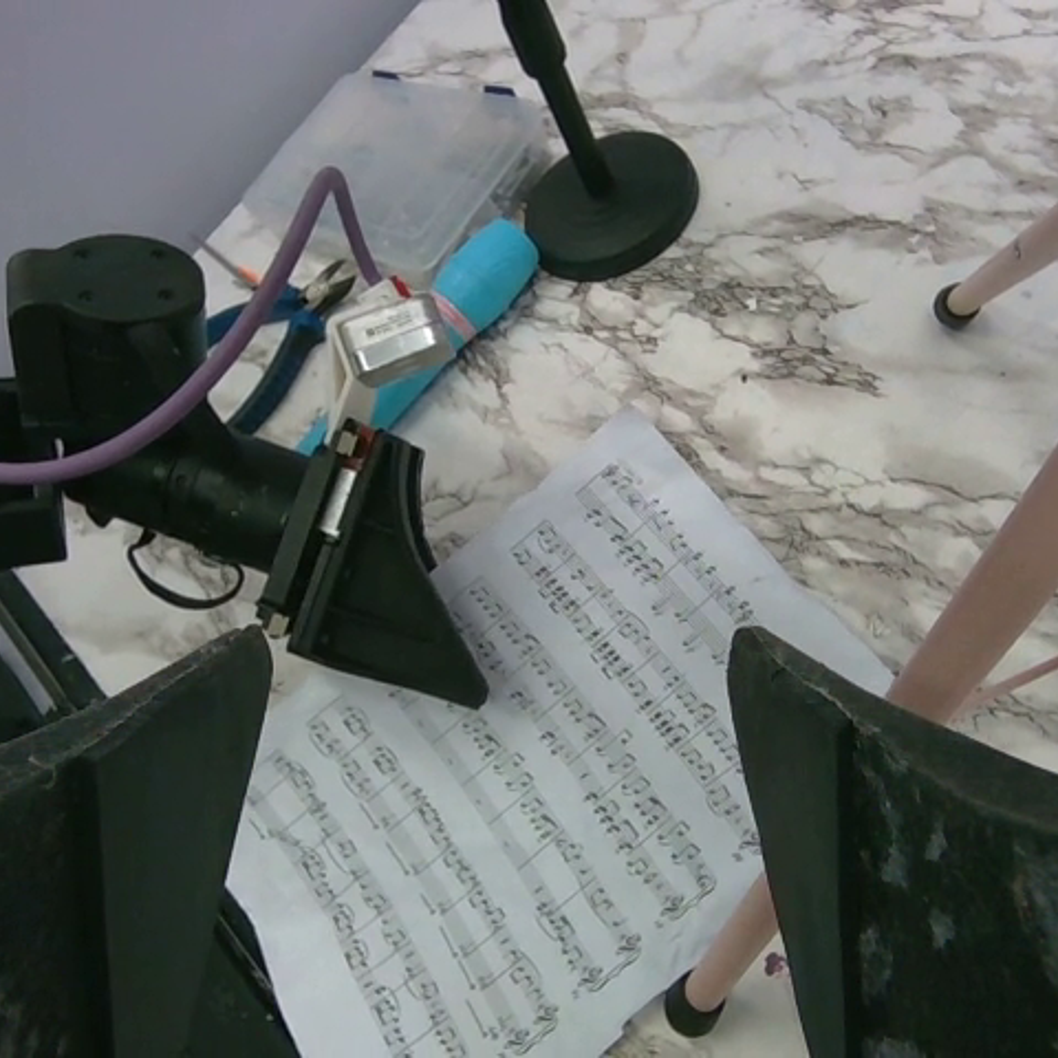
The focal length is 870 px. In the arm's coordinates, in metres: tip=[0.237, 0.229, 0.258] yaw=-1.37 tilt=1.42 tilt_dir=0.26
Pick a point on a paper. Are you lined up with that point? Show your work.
Paper: pixel (483, 882)
Where the gripper would land if lowered straight down: (745, 872)
Offset right in the picture ≈ -0.114 m
Offset up in the picture ≈ 0.004 m
Picture right, in the arm's axes = (cos(yaw), sin(yaw)) = (cos(-1.37), sin(-1.37)) = (0.199, -0.980)
Picture up, in the arm's axes = (-sin(yaw), cos(yaw)) = (0.980, 0.199)
Move = offset right * picture right + offset up * picture up = -0.114 * (0.199, -0.980) + 0.004 * (0.980, 0.199) = (-0.019, 0.113) m
New position = tip + move = (0.237, 0.229) + (-0.019, 0.113) = (0.218, 0.342) m
Distance to move = sqrt((-0.019)^2 + 0.113^2) = 0.115 m
Lined up (within 0.02 m)? 0.115 >= 0.02, so no
